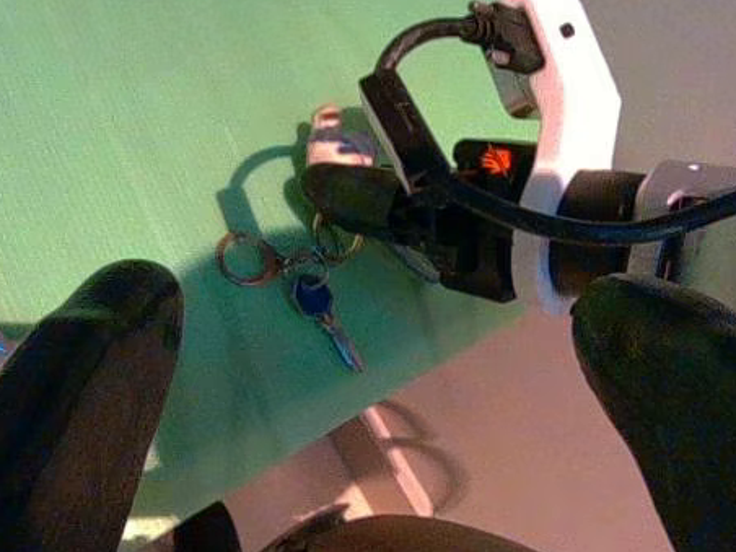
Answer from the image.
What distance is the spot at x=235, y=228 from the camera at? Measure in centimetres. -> Depth: 24.8 cm.
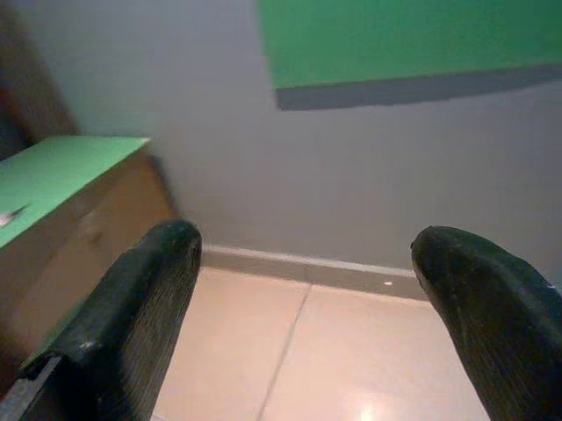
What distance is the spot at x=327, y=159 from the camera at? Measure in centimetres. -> Depth: 81.9 cm.
